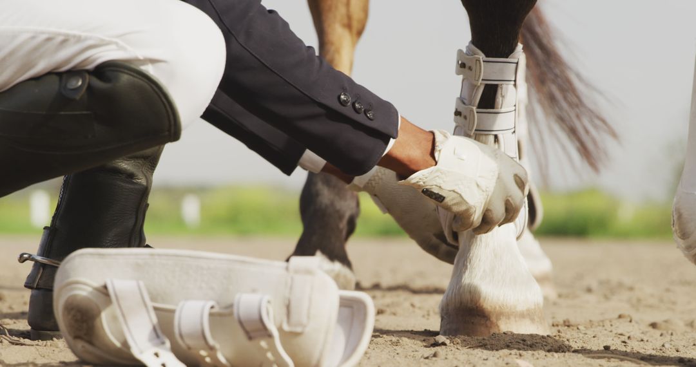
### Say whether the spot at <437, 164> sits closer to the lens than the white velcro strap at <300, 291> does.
no

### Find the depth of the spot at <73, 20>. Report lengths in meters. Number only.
1.269

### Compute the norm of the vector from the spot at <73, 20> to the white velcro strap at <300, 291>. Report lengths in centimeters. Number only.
36.1

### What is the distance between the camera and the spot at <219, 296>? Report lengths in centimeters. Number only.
126.1

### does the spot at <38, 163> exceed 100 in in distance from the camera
no

